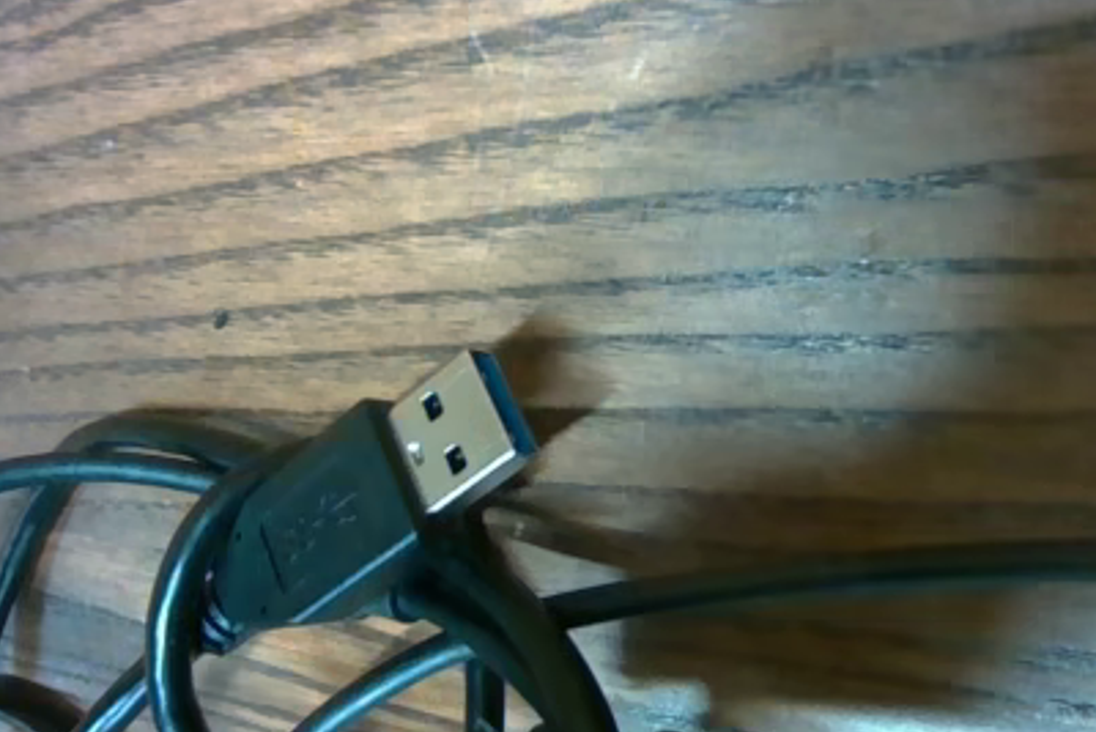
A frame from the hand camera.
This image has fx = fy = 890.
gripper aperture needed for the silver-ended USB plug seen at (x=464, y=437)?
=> 0.012 m
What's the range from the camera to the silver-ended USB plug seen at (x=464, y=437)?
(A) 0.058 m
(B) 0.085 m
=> B
